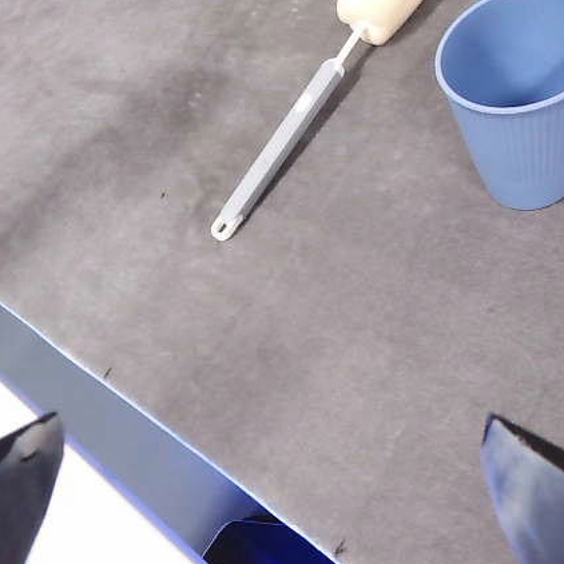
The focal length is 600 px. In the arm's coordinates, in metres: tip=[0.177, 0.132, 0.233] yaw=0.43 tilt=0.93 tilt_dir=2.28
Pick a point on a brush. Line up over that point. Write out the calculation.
Brush: at (279, 147)
Where the gripper would land: (420, 560)
Gap right in the picture: about -0.068 m
Gap up in the picture: about 0.286 m
Picture right, in the arm's axes = (cos(yaw), sin(yaw)) = (cos(0.43), sin(0.43)) = (0.909, 0.417)
Picture up, in the arm's axes = (-sin(yaw), cos(yaw)) = (-0.417, 0.909)
Move = gap right * picture right + gap up * picture up = -0.068 * (0.909, 0.417) + 0.286 * (-0.417, 0.909) = (-0.181, 0.232) m
New position = tip + move = (0.177, 0.132) + (-0.181, 0.232) = (-0.004, 0.364) m
Length of the move = sqrt((-0.181)^2 + 0.232^2) = 0.294 m
Lined up before moving (within 0.02 m)? 0.294 >= 0.02, so no
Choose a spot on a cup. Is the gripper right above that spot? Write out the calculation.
Cup: at (527, 94)
Where the gripper would land: (420, 560)
Gap right in the picture: about 0.097 m
Gap up in the picture: about 0.244 m
Picture right, in the arm's axes = (cos(yaw), sin(yaw)) = (cos(0.43), sin(0.43)) = (0.909, 0.417)
Picture up, in the arm's axes = (-sin(yaw), cos(yaw)) = (-0.417, 0.909)
Move = gap right * picture right + gap up * picture up = 0.097 * (0.909, 0.417) + 0.244 * (-0.417, 0.909) = (-0.014, 0.262) m
New position = tip + move = (0.177, 0.132) + (-0.014, 0.262) = (0.163, 0.394) m
Length of the move = sqrt((-0.014)^2 + 0.262^2) = 0.262 m
Lined up (within 0.02 m)? 0.262 >= 0.02, so no
